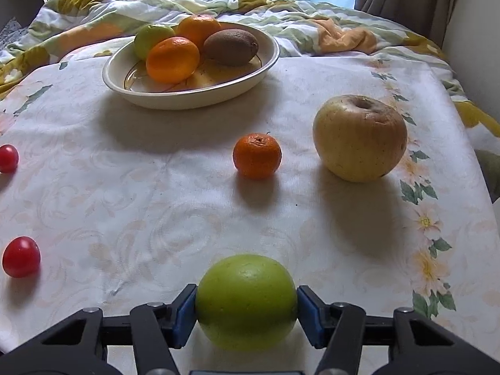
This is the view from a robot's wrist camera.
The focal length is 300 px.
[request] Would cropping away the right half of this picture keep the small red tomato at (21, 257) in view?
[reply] yes
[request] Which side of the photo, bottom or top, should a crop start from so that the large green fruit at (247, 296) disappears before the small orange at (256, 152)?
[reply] bottom
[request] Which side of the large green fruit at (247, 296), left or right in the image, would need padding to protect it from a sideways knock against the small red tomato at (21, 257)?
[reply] left
